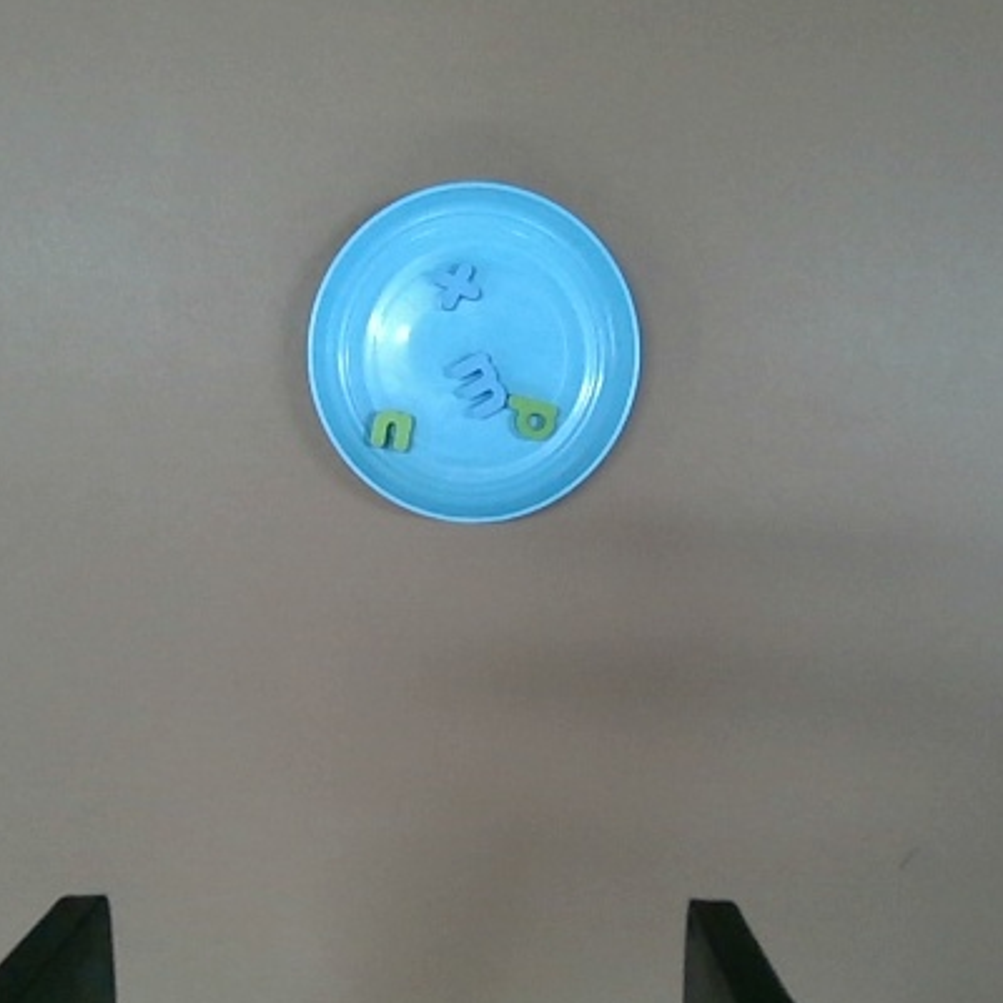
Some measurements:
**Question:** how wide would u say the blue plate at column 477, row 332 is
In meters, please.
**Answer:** In reality, the blue plate at column 477, row 332 is 0.198 m wide.

